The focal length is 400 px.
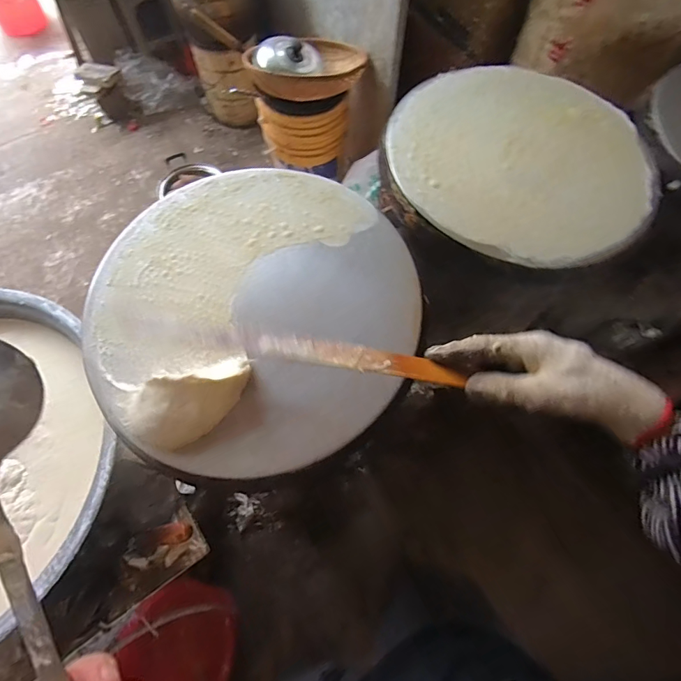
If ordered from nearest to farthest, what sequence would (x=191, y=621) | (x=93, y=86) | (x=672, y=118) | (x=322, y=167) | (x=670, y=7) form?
(x=672, y=118)
(x=670, y=7)
(x=191, y=621)
(x=322, y=167)
(x=93, y=86)

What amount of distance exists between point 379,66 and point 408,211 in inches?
31.94

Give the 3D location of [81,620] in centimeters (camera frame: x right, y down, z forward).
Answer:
(-39.5, 42.5, 64.1)

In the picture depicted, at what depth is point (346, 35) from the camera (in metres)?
1.216

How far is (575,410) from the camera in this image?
12.50 inches

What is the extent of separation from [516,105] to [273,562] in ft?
3.914

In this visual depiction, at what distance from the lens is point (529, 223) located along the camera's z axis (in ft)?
1.732

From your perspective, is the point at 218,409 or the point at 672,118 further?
the point at 672,118

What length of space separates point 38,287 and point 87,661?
1.589 metres

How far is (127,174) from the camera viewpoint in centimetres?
163.4

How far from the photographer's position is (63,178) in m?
1.613

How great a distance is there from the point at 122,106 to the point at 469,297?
182.4 centimetres

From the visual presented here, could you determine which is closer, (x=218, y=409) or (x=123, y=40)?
(x=218, y=409)

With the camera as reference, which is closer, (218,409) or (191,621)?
(218,409)

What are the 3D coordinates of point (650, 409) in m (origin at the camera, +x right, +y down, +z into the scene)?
(0.231, 0.050, 0.303)

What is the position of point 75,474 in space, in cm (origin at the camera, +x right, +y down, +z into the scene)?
(-40.7, 20.4, 63.5)

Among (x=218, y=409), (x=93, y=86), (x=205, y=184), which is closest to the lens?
(x=218, y=409)

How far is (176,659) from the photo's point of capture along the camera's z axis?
2.894ft

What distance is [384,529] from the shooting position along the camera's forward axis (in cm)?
115.4

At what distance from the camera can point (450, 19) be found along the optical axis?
1009mm

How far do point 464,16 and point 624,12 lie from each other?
0.390m

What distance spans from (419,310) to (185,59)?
76.36 inches

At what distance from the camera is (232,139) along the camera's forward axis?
168.9 centimetres
